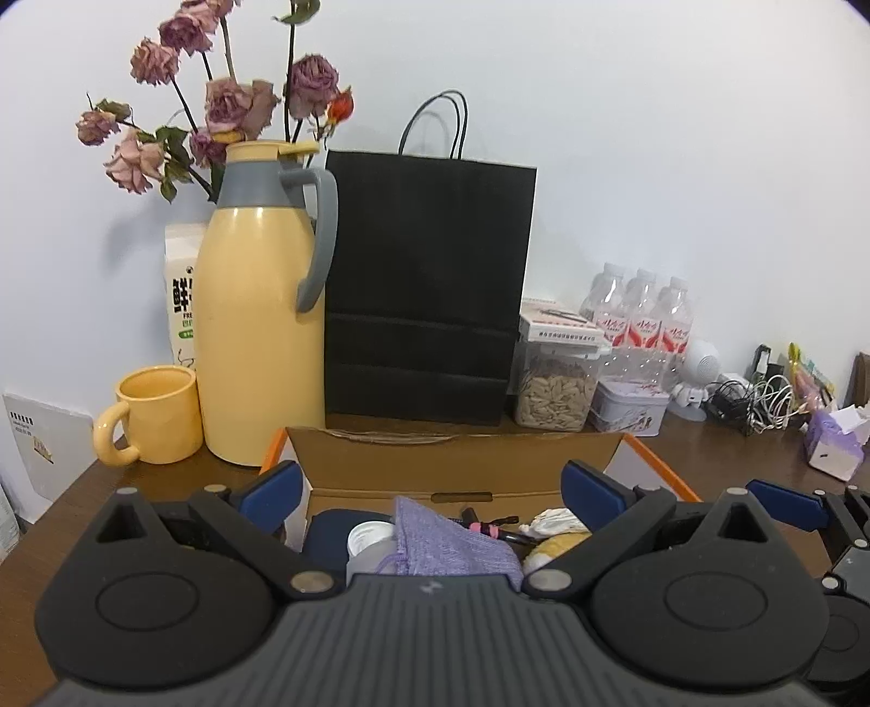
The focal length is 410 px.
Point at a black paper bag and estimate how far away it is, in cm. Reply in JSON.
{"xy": [424, 285], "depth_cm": 47.6}
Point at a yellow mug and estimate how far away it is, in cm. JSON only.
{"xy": [155, 408], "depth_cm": 32.8}
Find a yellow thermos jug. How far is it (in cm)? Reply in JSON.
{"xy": [261, 264], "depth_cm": 32.4}
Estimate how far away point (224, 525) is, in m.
0.07
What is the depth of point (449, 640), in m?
0.05
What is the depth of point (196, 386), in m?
0.37
